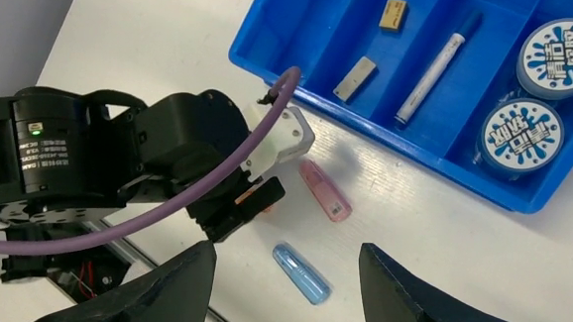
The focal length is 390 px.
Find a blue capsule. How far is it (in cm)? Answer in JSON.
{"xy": [301, 273], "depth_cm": 46.0}
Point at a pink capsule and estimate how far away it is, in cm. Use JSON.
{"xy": [326, 191], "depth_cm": 45.4}
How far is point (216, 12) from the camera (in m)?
0.54
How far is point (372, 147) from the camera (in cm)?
45.0
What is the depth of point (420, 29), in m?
0.38
